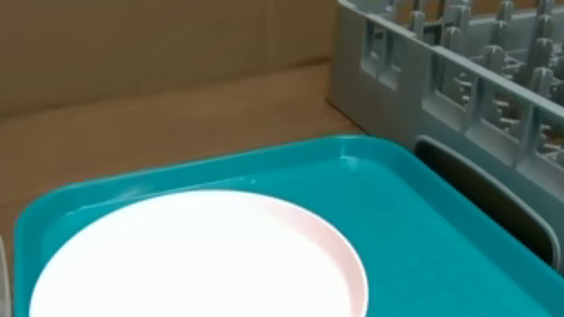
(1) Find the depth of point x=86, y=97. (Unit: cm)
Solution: 60.1
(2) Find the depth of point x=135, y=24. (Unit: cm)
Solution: 58.8
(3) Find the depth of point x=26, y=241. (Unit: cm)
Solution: 38.4
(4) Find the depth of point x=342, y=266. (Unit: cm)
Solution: 35.8
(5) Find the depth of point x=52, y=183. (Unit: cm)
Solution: 46.9
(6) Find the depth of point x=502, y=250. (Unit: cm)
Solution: 38.3
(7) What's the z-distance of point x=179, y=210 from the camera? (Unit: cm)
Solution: 40.5
